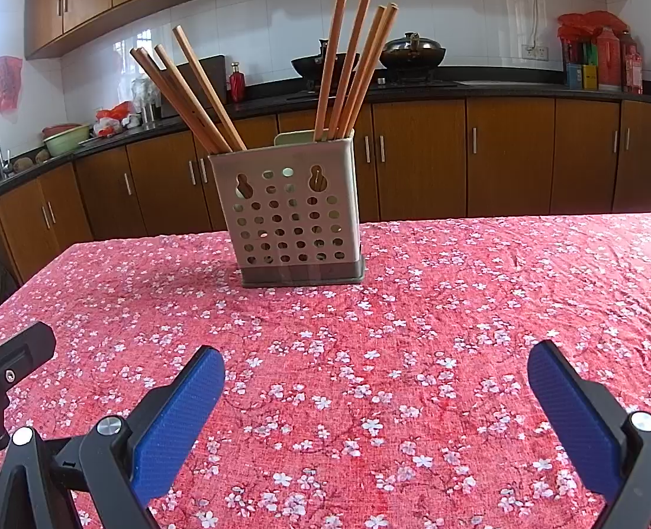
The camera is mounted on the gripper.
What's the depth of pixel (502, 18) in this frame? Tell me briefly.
The camera sees pixel (502, 18) at a depth of 1479 mm.
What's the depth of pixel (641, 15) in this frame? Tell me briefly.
The camera sees pixel (641, 15) at a depth of 1031 mm.
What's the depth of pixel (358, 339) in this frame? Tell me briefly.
The camera sees pixel (358, 339) at a depth of 284 mm.
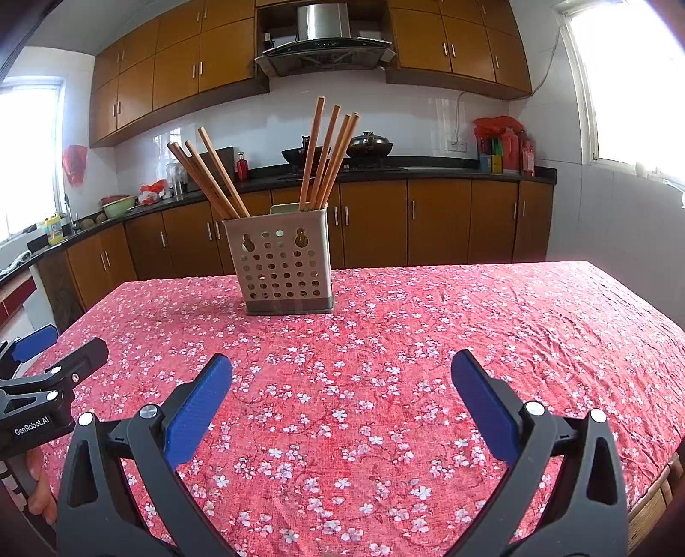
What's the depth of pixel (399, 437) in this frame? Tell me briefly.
The camera sees pixel (399, 437) at a depth of 180 mm.
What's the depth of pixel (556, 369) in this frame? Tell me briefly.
The camera sees pixel (556, 369) at a depth of 207 mm.
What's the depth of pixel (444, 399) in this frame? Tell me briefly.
The camera sees pixel (444, 399) at a depth of 208 mm.
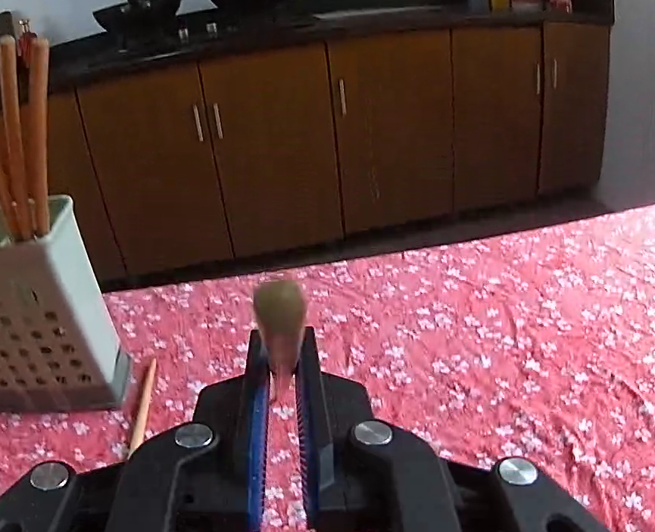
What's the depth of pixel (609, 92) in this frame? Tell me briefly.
The camera sees pixel (609, 92) at a depth of 1537 mm.
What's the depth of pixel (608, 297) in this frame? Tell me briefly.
The camera sees pixel (608, 297) at a depth of 363 mm.
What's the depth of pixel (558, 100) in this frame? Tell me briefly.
The camera sees pixel (558, 100) at a depth of 1502 mm.
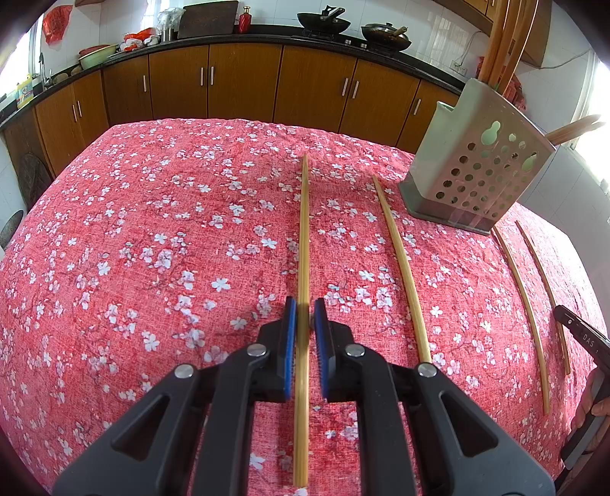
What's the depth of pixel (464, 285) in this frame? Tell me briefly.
The camera sees pixel (464, 285) at a depth of 163 mm.
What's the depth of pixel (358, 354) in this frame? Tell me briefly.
The camera sees pixel (358, 354) at a depth of 74 mm.
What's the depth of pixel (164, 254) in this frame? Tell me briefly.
The camera sees pixel (164, 254) at a depth of 135 mm.
